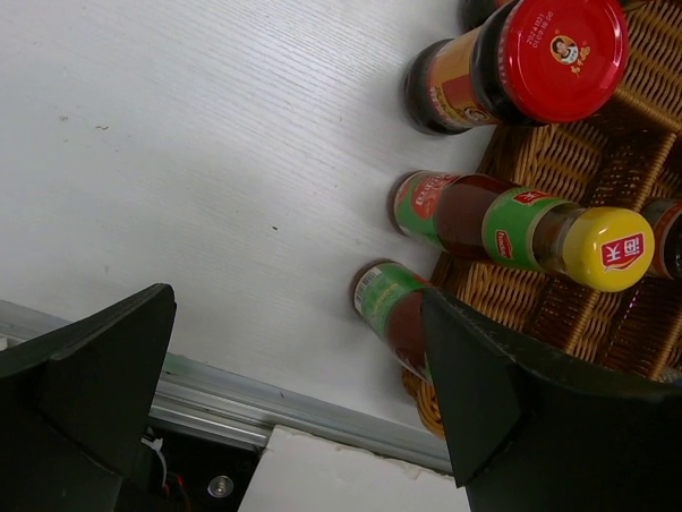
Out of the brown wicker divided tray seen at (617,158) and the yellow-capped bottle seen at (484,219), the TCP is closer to the yellow-capped bottle.
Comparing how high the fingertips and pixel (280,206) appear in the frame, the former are lower.
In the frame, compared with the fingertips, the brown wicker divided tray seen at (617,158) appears higher.
